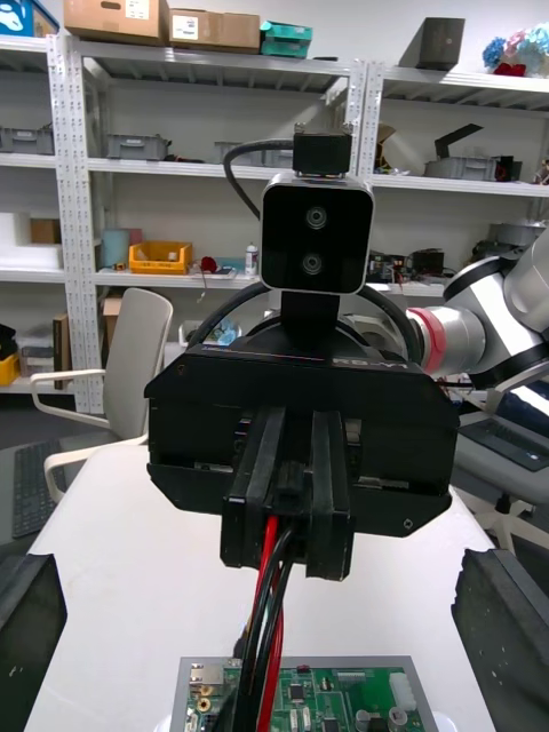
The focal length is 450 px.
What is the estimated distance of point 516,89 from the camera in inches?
97.40

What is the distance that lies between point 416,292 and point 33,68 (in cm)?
255.9

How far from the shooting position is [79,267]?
8.223ft

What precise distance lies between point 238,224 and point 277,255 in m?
2.970

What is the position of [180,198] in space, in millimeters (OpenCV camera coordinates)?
(-593, -1088, 2930)

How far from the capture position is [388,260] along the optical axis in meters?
2.695

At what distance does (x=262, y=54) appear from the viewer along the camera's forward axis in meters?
2.289

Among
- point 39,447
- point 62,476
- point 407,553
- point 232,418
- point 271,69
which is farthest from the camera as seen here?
point 271,69

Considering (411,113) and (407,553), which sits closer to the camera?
(407,553)

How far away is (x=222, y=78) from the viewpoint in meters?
2.594

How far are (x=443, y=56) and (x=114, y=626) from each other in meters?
2.809

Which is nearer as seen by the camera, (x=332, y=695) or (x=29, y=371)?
(x=332, y=695)

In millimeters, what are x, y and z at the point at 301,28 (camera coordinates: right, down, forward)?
(152, -1664, 2191)

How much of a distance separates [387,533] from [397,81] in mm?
2855

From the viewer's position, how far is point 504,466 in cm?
149.2

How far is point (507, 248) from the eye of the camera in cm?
279.9

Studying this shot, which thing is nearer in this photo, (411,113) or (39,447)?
(39,447)

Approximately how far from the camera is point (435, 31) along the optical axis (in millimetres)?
2253

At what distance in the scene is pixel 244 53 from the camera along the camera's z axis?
2.273 metres

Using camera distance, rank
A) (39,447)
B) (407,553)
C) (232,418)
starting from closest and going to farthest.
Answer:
(232,418), (407,553), (39,447)

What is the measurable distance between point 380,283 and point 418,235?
2.226 ft

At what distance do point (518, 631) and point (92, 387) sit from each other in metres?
2.961

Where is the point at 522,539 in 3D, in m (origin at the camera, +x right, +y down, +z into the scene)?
(1.024, 0.715, 1.810)
